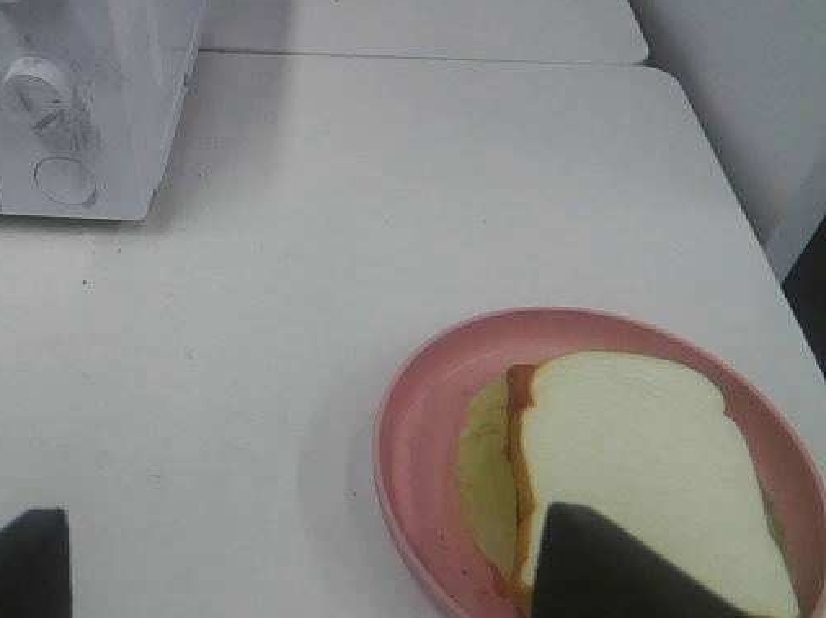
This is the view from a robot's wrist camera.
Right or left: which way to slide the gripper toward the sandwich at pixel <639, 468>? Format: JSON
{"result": "right"}

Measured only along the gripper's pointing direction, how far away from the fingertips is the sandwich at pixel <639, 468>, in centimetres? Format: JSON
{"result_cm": 20.7}

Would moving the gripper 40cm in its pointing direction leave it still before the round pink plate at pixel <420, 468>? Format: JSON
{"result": false}

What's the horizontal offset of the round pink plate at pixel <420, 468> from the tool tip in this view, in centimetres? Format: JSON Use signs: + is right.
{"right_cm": 6.2}

